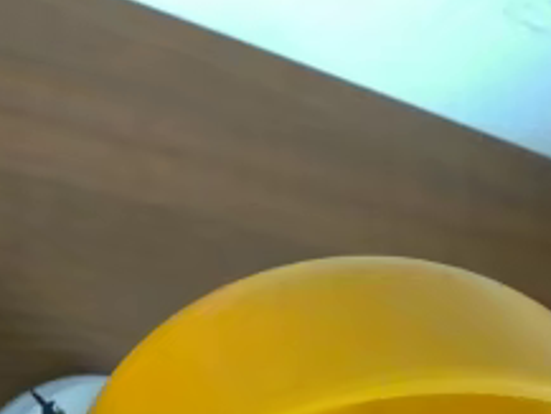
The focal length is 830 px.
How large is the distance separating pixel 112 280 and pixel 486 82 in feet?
1.286

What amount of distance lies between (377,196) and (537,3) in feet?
0.564

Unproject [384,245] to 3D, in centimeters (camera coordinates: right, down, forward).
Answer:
(7.2, 2.6, 60.7)

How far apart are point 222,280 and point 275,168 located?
4.16 inches

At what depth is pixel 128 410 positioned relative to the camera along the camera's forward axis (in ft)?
0.270

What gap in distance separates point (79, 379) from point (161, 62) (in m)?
0.234

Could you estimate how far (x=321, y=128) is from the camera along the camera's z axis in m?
0.614

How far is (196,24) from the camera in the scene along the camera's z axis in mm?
568

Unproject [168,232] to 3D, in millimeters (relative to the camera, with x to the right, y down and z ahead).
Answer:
(-62, 15, 473)

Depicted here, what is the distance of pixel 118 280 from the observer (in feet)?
1.420

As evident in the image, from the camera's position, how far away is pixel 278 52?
61.6 centimetres

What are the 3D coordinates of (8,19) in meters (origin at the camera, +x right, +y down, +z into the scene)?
(-0.153, -0.108, 0.453)

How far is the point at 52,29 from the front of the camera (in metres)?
0.474

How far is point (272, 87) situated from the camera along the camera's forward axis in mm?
597

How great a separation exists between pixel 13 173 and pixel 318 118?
26.6 cm

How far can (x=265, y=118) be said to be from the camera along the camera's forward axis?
57.7 centimetres

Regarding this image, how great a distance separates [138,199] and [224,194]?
0.224 ft

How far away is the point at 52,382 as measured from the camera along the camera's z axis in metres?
0.381
